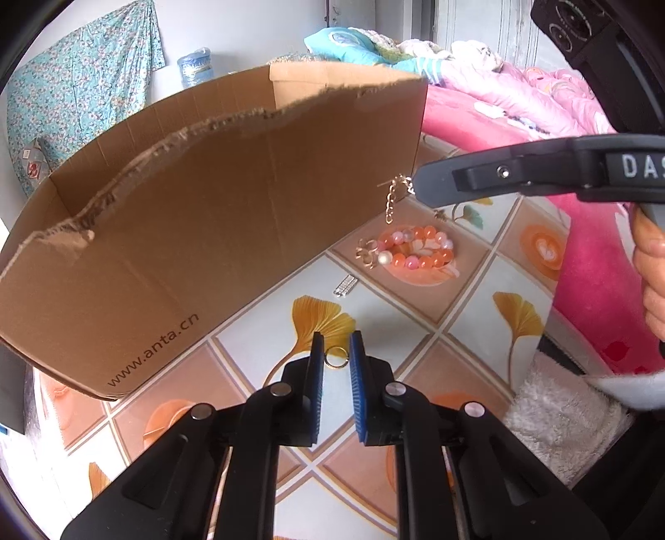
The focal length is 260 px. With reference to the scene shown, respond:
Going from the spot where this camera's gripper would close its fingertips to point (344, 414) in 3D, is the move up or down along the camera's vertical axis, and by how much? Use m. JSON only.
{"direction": "down", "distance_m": 0.032}

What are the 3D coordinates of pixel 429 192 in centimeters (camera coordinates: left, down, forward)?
(-4.0, -3.7, 9.8)

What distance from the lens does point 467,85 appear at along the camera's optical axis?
442mm

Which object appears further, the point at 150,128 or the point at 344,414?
the point at 150,128

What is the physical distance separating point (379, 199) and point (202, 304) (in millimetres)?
147

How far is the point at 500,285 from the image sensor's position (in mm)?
160

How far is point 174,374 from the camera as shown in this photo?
12.7cm

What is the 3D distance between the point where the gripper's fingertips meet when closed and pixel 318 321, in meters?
0.023

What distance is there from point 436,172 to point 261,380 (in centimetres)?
13.2

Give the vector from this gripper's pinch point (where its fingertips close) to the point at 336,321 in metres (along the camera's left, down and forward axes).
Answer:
(-0.002, -0.011, 0.018)

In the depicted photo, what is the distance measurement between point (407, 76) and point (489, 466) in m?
0.226

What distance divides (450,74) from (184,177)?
2.320ft

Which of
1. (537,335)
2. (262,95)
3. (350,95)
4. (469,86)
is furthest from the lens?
(469,86)

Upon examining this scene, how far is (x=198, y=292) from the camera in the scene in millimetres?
120

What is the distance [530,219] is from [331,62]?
0.249 meters

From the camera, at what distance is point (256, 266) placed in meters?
0.142

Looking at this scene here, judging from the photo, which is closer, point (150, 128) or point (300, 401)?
point (300, 401)

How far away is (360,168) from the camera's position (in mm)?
150

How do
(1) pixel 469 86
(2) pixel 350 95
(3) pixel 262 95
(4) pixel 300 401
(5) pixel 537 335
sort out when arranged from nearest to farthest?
(4) pixel 300 401
(2) pixel 350 95
(5) pixel 537 335
(3) pixel 262 95
(1) pixel 469 86

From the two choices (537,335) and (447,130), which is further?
(447,130)

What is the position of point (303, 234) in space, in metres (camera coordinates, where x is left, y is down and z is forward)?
(0.018, -0.028, 0.154)

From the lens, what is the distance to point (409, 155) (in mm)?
182

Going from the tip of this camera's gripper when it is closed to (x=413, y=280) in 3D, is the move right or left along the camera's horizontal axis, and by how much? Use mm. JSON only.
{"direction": "right", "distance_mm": 54}

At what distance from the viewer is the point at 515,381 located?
119mm

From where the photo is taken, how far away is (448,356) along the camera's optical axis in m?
0.132

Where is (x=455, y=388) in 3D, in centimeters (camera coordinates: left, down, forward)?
(-6.7, 5.9, 12.0)

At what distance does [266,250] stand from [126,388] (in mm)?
128
